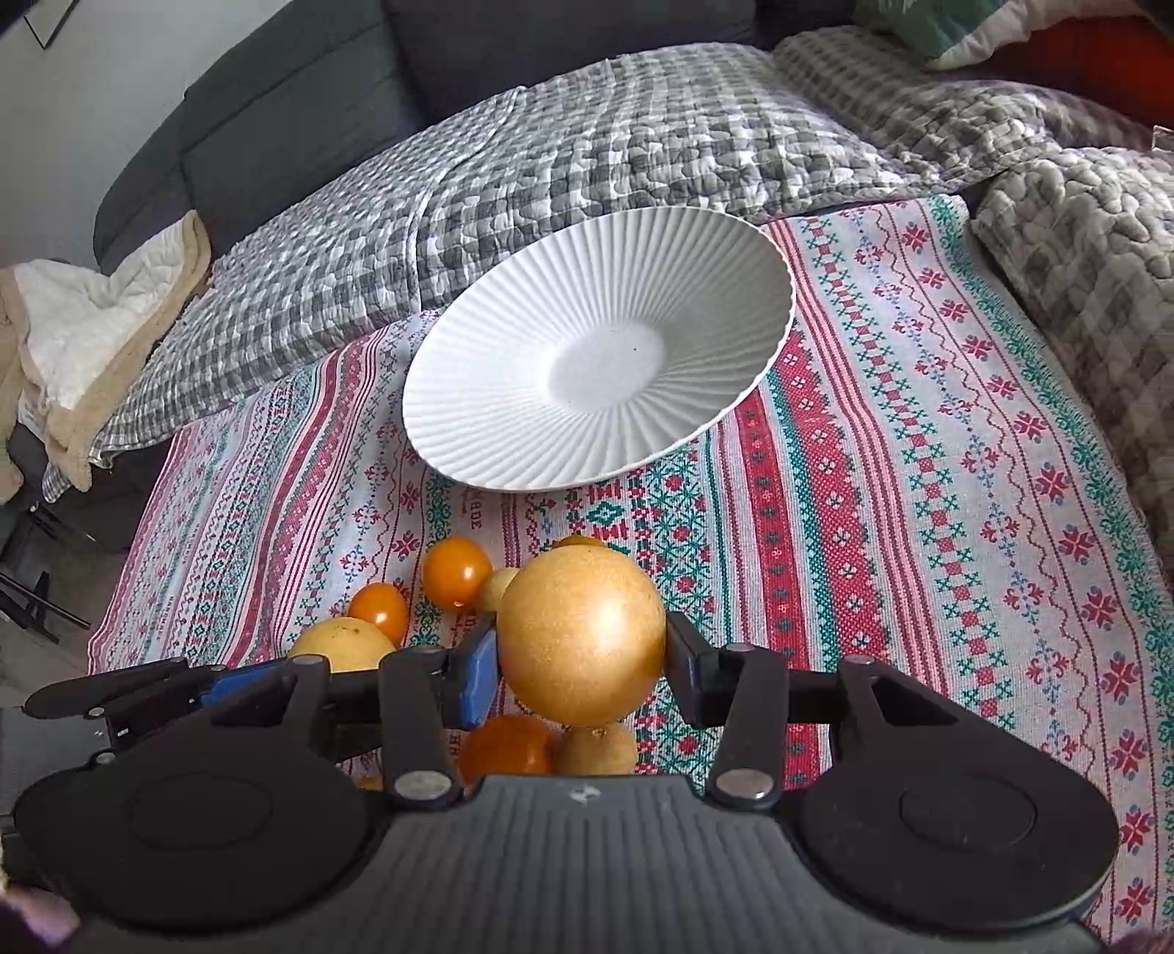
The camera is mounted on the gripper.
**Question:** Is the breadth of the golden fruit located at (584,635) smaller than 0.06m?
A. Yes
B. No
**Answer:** A.

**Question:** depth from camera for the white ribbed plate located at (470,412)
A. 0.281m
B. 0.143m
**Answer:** A.

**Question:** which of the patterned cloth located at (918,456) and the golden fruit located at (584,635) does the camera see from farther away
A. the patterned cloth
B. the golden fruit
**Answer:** A.

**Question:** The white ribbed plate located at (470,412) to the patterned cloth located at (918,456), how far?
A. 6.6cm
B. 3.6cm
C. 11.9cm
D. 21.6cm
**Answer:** D.

